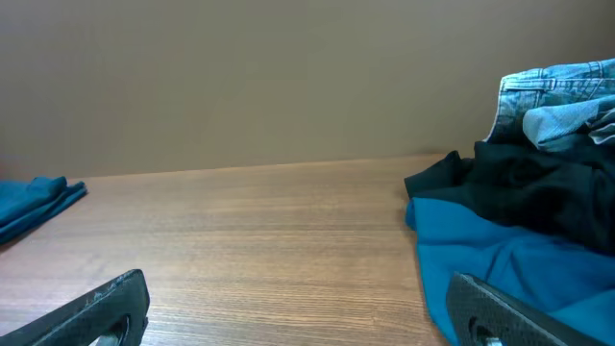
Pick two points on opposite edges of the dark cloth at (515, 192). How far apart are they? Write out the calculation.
Real size ≈ 8.8 cm
Endpoints: (507, 225), (528, 148)
Size in pixels = √((528 − 507)² + (225 − 148)²) = 80 px
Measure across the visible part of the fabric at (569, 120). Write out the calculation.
Real size ≈ 4.3 cm
Endpoints: (567, 105), (573, 147)
Size in pixels = √((573 − 567)² + (147 − 105)²) = 42 px
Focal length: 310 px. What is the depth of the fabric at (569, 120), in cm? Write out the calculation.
Distance from the camera = focal length × real size / size in pixels = 310 × 4.3 / 42 = 31.7 cm
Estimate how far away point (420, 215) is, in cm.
37.9
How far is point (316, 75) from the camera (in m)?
0.558
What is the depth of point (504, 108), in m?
0.373
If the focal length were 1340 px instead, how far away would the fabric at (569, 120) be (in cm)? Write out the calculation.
Distance from the camera = focal length × real size / size in pixels = 1340 × 4.3 / 42 = 137.2 cm
